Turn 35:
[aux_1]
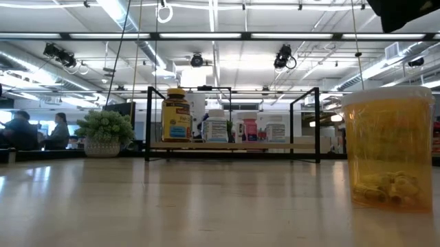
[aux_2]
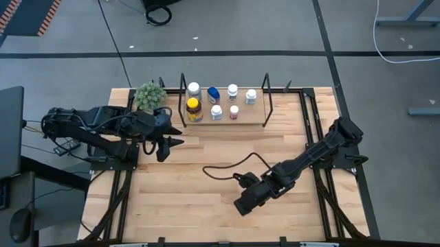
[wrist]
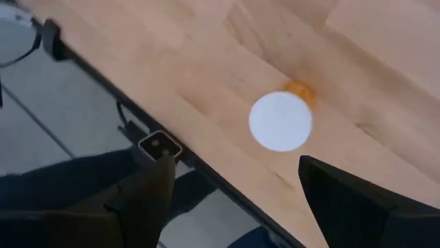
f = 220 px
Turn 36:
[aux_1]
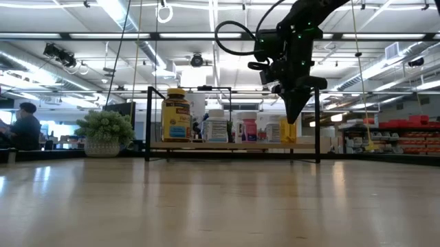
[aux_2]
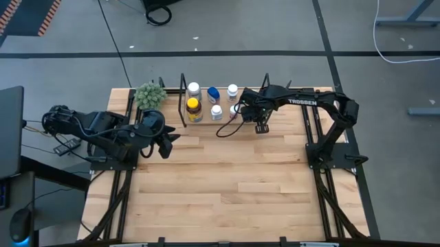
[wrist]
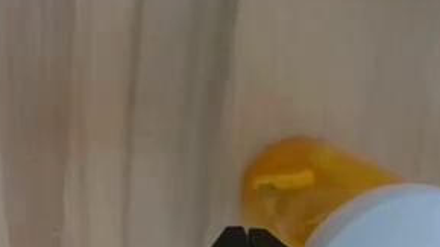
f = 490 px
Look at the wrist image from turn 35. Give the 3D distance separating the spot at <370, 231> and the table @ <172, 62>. 245 millimetres
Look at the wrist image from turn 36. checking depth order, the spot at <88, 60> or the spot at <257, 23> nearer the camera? the spot at <257, 23>
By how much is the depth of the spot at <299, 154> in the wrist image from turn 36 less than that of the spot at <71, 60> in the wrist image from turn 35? 197 millimetres
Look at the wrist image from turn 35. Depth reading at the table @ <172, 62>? 262 millimetres
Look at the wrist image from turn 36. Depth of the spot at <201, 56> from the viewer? 193 millimetres
